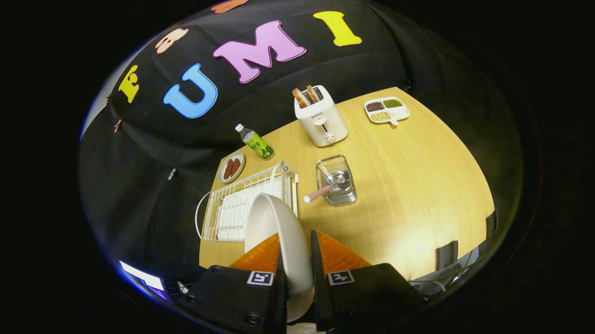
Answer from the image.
What's the difference between how far the bottle at pixel (254, 142) is and how far the table at pixel (409, 185) is from the camera? No need to be exact. Answer in a sentence.
The additional distance from the camera to the bottle at pixel (254, 142), beyond the table at pixel (409, 185), is 222mm.
What's the difference between how far the surface at (212, 99) is and how far the toaster at pixel (321, 121) is from the camera? No need to be exact. Answer in a sentence.
The additional distance from the camera to the surface at (212, 99), beyond the toaster at pixel (321, 121), is 167mm.
What's the difference between how far the surface at (287, 93) is and how far the surface at (326, 182) is from the camera? No need to be exact. Answer in a sentence.
The additional distance from the camera to the surface at (287, 93), beyond the surface at (326, 182), is 275mm.
What's the difference between how far the surface at (261, 118) is and how far the surface at (304, 98) is from the camera? No need to be exact. Answer in a sentence.
The additional distance from the camera to the surface at (261, 118), beyond the surface at (304, 98), is 278mm.
Determine whether the surface at (357, 226) is located at a distance greater than 200mm from the camera. Answer yes or no.
yes
